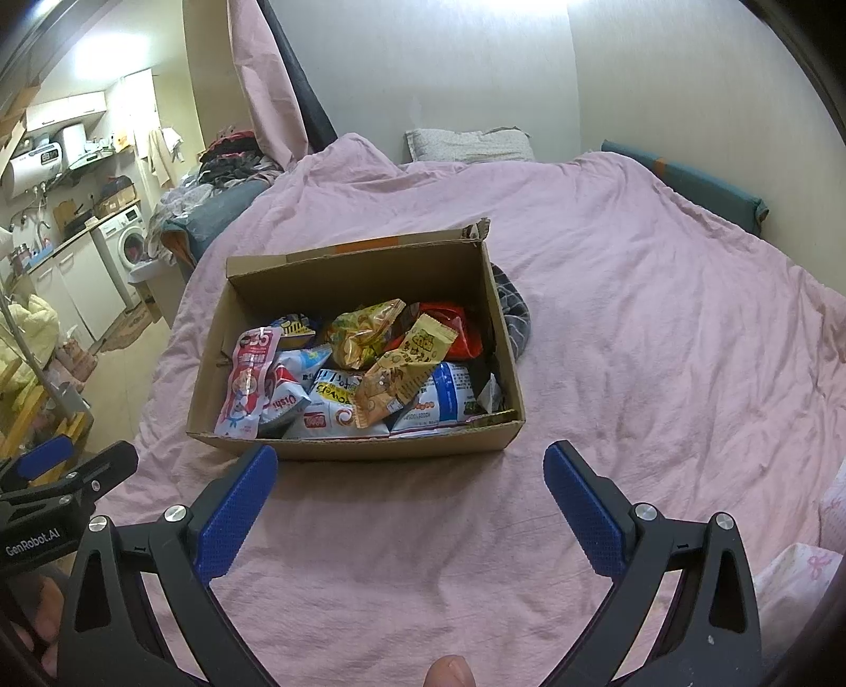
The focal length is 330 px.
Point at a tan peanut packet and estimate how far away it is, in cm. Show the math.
Location: (407, 370)
Edge pixels: (355, 421), (447, 326)
Apparent size = √((447 − 355)² + (421 − 326)²) = 132 px
Real size ≈ 10.7 cm
Distance = focal length × real size / apparent size = 330 × 10.7 / 132 = 26.7 cm
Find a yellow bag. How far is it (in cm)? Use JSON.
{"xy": [365, 333], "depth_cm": 30.2}
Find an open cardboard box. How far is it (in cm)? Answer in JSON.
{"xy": [370, 449], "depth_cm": 24.1}
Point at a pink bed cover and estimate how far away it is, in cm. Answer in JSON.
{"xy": [661, 327], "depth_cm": 35.4}
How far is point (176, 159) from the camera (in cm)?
204.7
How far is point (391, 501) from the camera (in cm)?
25.8
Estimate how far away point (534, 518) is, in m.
0.226
